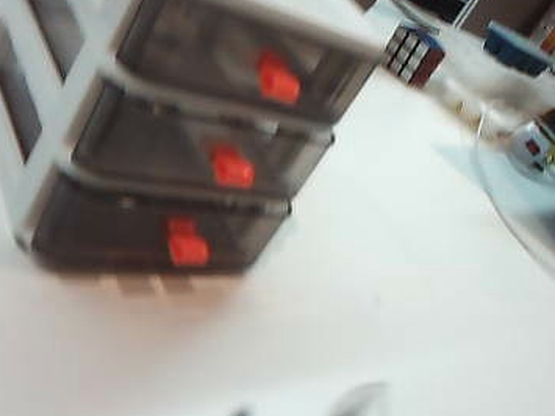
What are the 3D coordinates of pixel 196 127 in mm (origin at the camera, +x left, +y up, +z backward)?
(38, 38, -335)

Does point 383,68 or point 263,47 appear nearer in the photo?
point 263,47

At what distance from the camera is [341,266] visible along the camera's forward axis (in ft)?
1.59

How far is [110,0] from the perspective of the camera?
0.992 feet

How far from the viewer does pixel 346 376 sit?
0.40 meters

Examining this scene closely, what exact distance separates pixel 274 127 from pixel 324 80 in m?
0.04

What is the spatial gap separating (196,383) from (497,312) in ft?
0.97

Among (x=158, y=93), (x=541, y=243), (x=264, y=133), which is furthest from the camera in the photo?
(x=541, y=243)

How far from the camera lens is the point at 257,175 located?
0.38 meters

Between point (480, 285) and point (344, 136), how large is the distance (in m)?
0.19

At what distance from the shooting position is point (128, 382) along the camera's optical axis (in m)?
0.33

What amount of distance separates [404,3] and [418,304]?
886mm

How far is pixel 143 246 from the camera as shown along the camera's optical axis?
372 millimetres

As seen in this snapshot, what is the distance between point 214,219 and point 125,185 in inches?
2.34

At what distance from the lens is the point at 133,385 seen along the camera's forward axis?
327 millimetres

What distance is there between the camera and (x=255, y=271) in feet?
1.42

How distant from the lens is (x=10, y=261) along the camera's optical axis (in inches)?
13.67

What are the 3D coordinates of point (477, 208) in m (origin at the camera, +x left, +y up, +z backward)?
(-0.202, -0.002, -0.703)

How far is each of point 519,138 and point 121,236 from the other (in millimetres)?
672

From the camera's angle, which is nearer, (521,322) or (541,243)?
(521,322)

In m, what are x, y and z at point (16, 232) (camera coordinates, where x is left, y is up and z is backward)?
(0.121, -0.011, -0.356)

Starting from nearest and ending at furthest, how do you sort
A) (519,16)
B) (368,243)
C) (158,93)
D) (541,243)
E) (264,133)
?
1. (158,93)
2. (264,133)
3. (368,243)
4. (541,243)
5. (519,16)

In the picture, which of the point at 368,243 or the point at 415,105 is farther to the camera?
the point at 415,105
